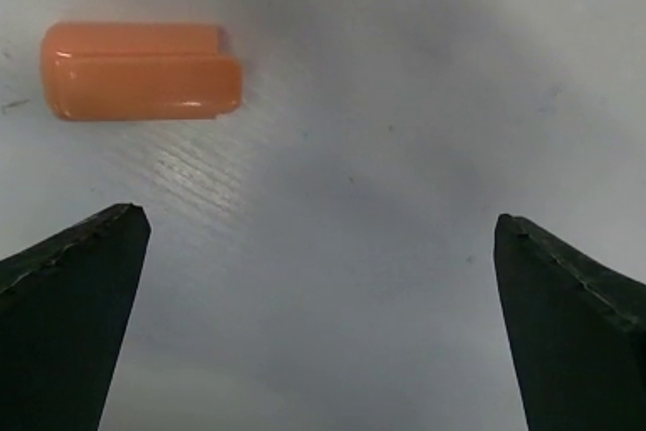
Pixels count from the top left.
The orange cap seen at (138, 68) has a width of 0.024 m.
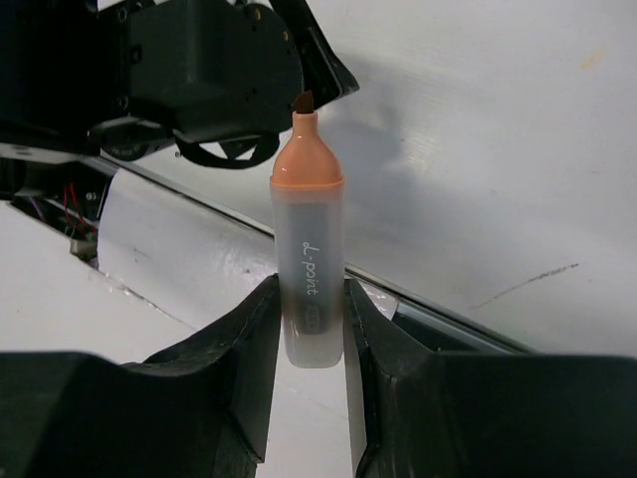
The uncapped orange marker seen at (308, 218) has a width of 0.021 m.
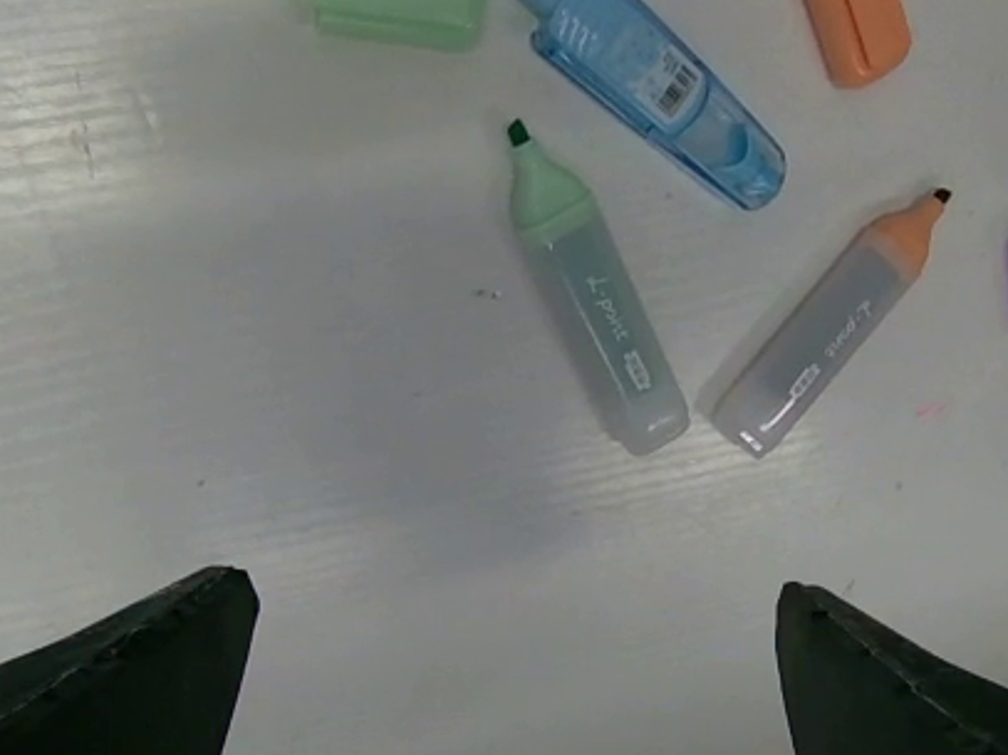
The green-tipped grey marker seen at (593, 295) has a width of 0.023 m.
